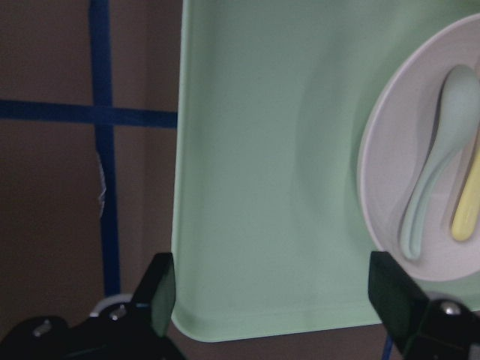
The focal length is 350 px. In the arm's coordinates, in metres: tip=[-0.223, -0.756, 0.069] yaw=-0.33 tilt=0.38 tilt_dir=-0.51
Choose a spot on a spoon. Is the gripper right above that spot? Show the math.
Spoon: pixel (459, 119)
Going straight down, the gripper lands at: (223, 209)
Error right in the picture ~ 0.163 m
Error up in the picture ~ 0.053 m
Picture right, in the arm's axes = (cos(yaw), sin(yaw)) = (cos(-0.33), sin(-0.33)) = (0.946, -0.324)
Picture up, in the arm's axes = (-sin(yaw), cos(yaw)) = (0.324, 0.946)
Move = error right * picture right + error up * picture up = 0.163 * (0.946, -0.324) + 0.053 * (0.324, 0.946) = (0.171, -0.003) m
New position = tip + move = (-0.223, -0.756) + (0.171, -0.003) = (-0.052, -0.759) m
Distance to move = sqrt(0.171**2 + (-0.003)**2) = 0.171 m
Lined up (within 0.02 m)? 0.171 >= 0.02, so no
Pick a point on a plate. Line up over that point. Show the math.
Plate: pixel (395, 145)
Going straight down, the gripper lands at: (223, 209)
Error right in the picture ~ 0.125 m
Error up in the picture ~ 0.034 m
Picture right, in the arm's axes = (cos(yaw), sin(yaw)) = (cos(-0.33), sin(-0.33)) = (0.946, -0.324)
Picture up, in the arm's axes = (-sin(yaw), cos(yaw)) = (0.324, 0.946)
Move = error right * picture right + error up * picture up = 0.125 * (0.946, -0.324) + 0.034 * (0.324, 0.946) = (0.129, -0.008) m
New position = tip + move = (-0.223, -0.756) + (0.129, -0.008) = (-0.094, -0.764) m
Distance to move = sqrt(0.129**2 + (-0.008)**2) = 0.129 m
Lined up to begin with (within 0.02 m)? 0.129 >= 0.02, so no
